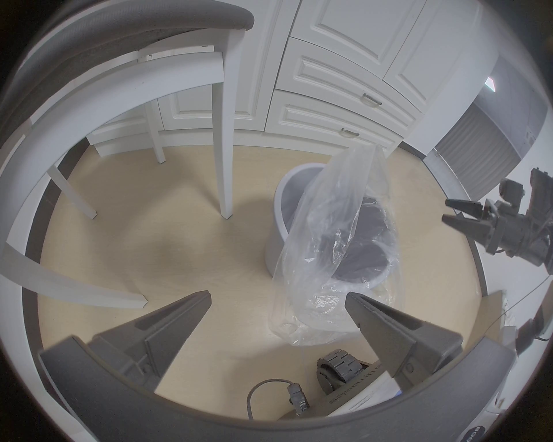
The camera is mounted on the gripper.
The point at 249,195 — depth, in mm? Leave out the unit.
493

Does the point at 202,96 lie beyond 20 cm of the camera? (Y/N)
Y

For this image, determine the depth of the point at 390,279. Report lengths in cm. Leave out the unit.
46

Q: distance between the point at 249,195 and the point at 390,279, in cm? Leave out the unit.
61

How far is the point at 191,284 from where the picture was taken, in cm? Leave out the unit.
32

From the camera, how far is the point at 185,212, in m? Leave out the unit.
0.41

